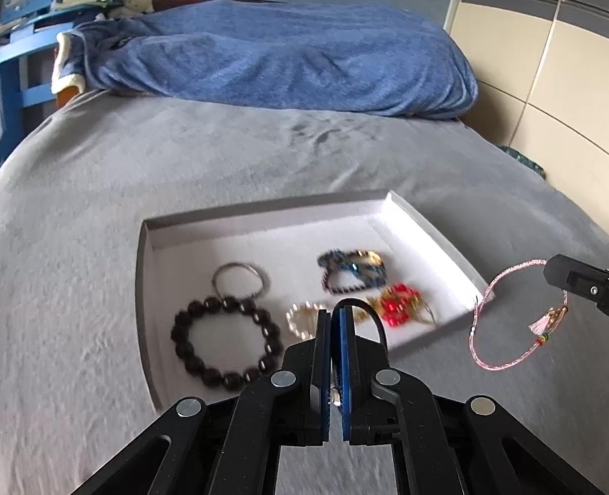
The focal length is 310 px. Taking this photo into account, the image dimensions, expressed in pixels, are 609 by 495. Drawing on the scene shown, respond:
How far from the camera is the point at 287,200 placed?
32.3 cm

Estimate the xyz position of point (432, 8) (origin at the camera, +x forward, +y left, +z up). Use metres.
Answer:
(1.374, -0.769, 1.537)

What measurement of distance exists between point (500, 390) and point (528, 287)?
0.179 meters

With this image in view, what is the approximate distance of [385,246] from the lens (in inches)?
13.27

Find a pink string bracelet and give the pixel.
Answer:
(510, 313)

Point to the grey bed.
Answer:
(64, 313)

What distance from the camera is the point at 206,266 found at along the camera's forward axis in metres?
0.281

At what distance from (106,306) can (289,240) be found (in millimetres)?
198

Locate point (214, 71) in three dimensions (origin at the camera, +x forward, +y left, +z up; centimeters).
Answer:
(73.7, 26.6, 49.2)

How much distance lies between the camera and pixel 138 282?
0.702ft

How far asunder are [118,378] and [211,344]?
8.1 centimetres

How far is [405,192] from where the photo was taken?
0.461 m

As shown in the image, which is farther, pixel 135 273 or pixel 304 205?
pixel 304 205

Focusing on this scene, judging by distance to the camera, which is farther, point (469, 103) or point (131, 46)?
point (469, 103)

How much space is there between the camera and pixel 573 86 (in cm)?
81.2

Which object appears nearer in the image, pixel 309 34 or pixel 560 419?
pixel 560 419

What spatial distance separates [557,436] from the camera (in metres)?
0.160

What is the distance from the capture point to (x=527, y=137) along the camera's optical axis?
1.145 metres

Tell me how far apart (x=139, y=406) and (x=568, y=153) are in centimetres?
158.5
